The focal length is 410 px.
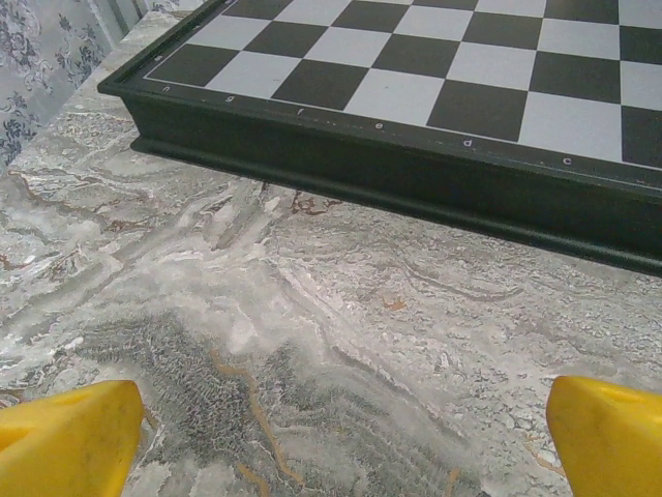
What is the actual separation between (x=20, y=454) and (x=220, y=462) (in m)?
0.091

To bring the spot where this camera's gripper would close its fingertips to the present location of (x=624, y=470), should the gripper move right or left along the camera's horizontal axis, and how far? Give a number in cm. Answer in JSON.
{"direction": "right", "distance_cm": 4.8}

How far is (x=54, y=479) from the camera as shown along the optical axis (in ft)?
0.220

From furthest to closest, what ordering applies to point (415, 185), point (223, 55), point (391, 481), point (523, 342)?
point (223, 55) > point (415, 185) > point (523, 342) > point (391, 481)

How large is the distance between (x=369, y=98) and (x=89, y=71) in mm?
317

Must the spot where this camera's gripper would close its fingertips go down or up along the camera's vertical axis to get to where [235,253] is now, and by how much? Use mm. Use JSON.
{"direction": "up", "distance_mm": 33}

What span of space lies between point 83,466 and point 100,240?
0.158 meters

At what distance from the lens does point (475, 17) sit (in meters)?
0.240

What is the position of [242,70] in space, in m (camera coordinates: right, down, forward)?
(-0.051, -0.097, 0.221)

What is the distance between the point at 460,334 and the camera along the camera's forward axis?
0.163 meters

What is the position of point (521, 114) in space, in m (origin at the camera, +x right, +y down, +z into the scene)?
(0.083, -0.060, 0.181)

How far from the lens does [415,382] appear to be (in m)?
0.153

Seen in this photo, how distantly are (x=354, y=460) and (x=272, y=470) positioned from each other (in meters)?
0.028

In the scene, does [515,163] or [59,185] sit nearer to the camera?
[515,163]

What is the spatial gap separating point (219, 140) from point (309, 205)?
63mm

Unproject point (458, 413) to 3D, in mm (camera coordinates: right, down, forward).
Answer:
(44, 59, 145)

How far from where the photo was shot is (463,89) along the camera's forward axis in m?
0.196

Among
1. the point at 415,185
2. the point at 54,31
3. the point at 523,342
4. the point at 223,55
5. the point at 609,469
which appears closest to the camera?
the point at 609,469

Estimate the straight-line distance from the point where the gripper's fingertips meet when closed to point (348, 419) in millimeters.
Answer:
60

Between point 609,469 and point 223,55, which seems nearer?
point 609,469

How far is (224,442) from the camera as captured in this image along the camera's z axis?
0.473ft

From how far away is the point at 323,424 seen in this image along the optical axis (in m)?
0.146

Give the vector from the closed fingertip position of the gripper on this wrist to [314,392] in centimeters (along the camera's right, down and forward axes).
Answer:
(-0.9, 1.9, 6.0)

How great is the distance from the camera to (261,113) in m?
0.198

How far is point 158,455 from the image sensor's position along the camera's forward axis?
143 millimetres

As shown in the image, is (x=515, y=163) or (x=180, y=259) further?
(x=180, y=259)

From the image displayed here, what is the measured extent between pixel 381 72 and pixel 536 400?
16.7cm
